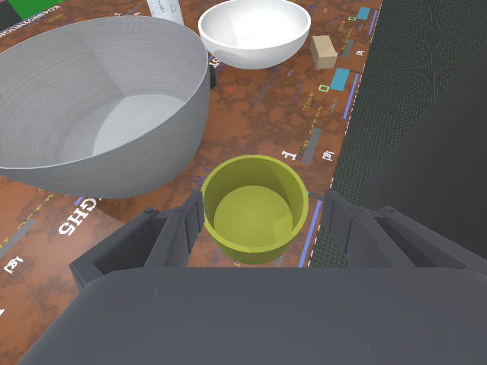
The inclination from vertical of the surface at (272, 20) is 38°.
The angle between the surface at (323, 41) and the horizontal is 0°.
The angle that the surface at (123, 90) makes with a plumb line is 25°.
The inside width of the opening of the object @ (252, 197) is 0.08 m.
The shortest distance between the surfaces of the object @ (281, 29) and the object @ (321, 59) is 0.02 m.
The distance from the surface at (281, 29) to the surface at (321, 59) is 0.12 m.
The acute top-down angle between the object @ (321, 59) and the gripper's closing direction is 90°.
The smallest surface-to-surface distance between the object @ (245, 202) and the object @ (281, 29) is 0.19 m.
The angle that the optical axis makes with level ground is 58°.
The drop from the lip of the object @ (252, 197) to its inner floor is 0.05 m.
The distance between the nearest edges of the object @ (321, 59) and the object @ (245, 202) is 0.24 m.
